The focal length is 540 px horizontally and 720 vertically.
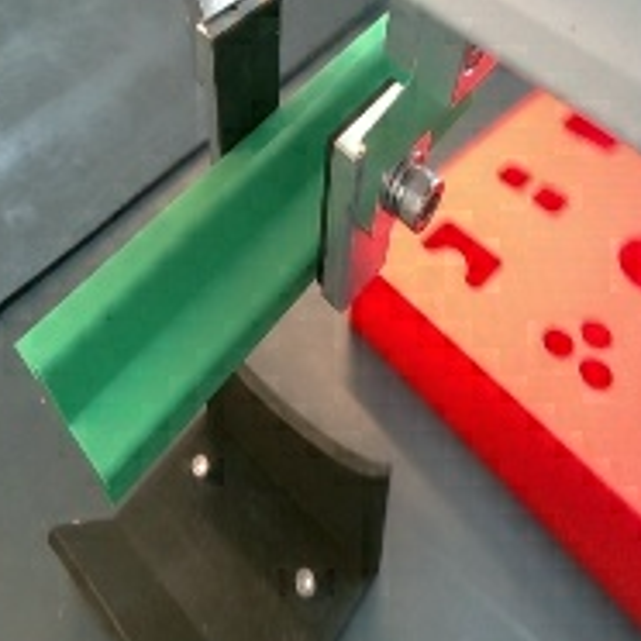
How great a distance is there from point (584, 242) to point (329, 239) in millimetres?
244

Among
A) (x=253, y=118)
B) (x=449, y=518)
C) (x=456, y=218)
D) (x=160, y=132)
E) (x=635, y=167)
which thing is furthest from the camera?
(x=160, y=132)

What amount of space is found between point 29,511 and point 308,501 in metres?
0.16

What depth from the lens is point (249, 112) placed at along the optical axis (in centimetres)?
14.2

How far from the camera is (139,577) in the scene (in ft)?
0.83

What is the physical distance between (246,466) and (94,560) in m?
0.09

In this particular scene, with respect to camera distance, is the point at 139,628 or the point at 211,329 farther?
the point at 139,628

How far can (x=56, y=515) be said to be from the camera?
11.31 inches

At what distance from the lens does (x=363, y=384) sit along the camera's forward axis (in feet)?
1.09

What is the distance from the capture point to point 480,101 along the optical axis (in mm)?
492

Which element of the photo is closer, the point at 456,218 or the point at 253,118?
the point at 253,118

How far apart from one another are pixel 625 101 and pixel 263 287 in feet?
0.28

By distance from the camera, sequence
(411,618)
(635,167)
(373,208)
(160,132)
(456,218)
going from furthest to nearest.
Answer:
(160,132) → (635,167) → (456,218) → (411,618) → (373,208)

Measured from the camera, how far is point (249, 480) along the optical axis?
0.953 feet

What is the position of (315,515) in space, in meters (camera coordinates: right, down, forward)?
(-0.003, 0.074, 0.275)

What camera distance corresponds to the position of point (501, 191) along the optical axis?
1.141 ft

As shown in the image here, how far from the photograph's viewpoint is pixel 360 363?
342 millimetres

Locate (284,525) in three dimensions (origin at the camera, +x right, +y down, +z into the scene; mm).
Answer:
(-19, 79, 277)

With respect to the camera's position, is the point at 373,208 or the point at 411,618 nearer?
the point at 373,208

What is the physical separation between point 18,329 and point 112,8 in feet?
0.71

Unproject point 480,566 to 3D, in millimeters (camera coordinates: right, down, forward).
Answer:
(79, 92, 274)

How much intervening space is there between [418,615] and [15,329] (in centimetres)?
29.6

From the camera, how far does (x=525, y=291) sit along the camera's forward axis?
0.30 meters
